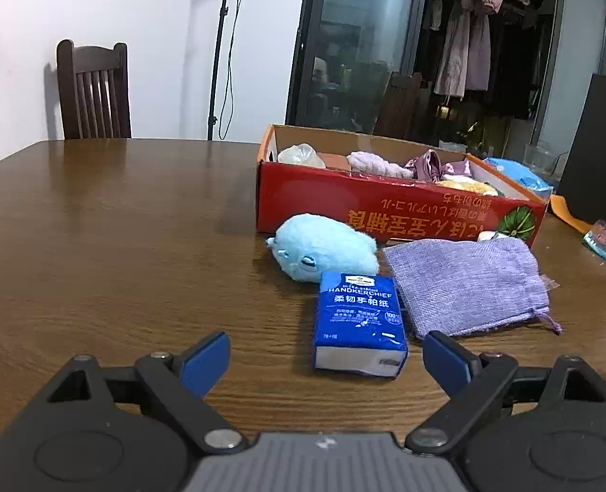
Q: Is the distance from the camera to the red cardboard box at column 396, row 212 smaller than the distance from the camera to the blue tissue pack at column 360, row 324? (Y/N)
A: N.
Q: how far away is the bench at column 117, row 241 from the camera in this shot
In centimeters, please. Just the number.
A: 30
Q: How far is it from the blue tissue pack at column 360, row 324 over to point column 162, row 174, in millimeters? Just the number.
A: 386
